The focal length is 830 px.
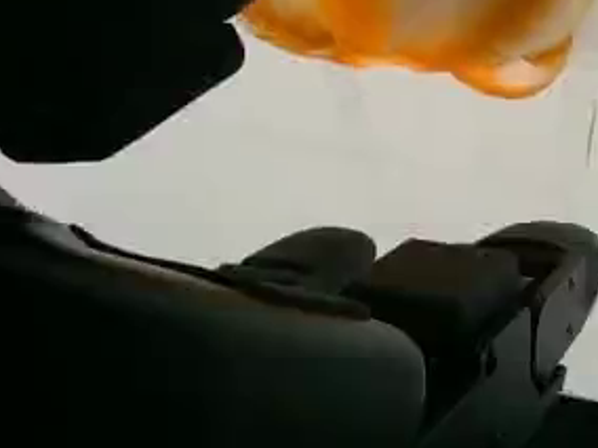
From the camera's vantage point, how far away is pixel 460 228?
15.30 inches

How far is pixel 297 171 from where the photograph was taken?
39.1 cm

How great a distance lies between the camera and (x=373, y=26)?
203 millimetres

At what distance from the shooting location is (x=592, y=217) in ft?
1.119

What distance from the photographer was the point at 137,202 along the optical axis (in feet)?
1.604

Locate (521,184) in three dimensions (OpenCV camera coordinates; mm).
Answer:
(92, -16, 335)

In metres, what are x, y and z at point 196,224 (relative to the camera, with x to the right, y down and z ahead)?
(-0.056, -0.001, 0.488)

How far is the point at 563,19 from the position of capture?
206 millimetres

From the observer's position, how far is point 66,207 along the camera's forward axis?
52.5cm

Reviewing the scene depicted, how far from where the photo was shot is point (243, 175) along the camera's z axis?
1.351 feet

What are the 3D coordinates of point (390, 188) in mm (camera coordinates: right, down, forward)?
(42, -16, 376)

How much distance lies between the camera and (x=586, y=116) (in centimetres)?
27.9
